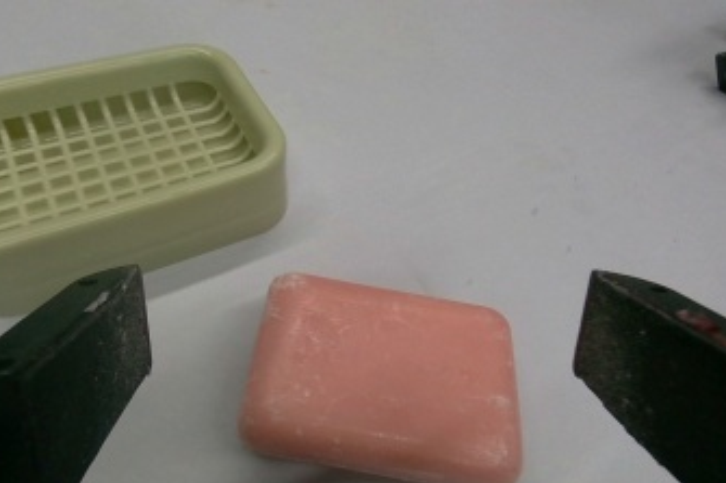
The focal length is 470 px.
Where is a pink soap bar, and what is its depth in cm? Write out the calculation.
Position in the image: (382, 395)
Edges: (254, 358), (516, 407)
Apparent span = sqrt((516 - 254)^2 + (407 - 358)^2) = 267 px
Real span ≈ 7.3 cm
Distance from the camera = focal length * real span / apparent span = 470 * 7.3 / 267 = 12.9 cm
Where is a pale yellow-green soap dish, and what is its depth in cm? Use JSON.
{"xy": [92, 167], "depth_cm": 17.7}
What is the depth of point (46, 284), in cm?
15.3
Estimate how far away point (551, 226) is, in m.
0.206
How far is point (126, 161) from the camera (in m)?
0.181
